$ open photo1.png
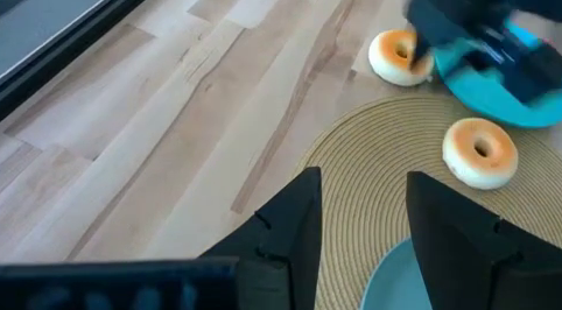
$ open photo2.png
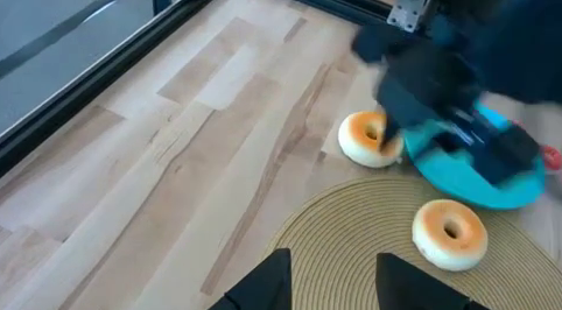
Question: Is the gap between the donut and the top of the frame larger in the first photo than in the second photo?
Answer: No

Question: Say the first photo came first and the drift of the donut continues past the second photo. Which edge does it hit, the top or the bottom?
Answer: The bottom

